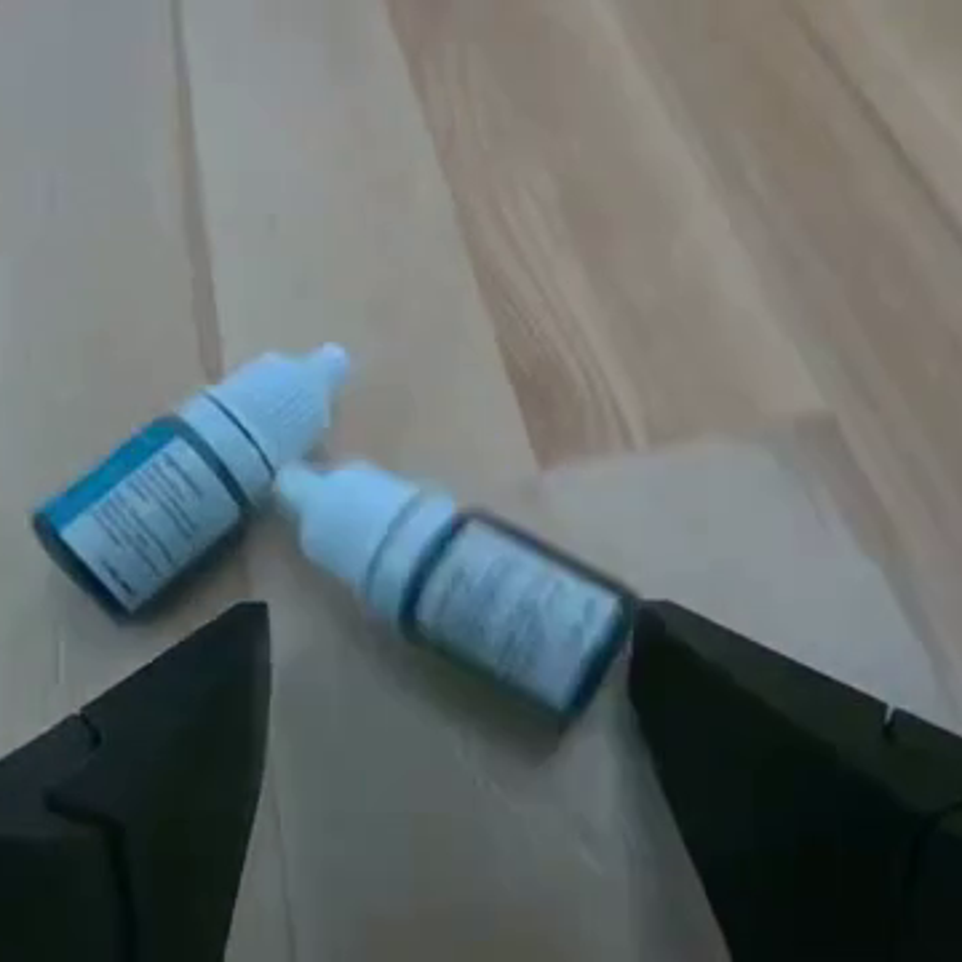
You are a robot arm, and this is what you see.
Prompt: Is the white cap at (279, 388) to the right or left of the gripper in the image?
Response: Left

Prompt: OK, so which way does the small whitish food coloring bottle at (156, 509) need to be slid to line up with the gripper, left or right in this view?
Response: Right

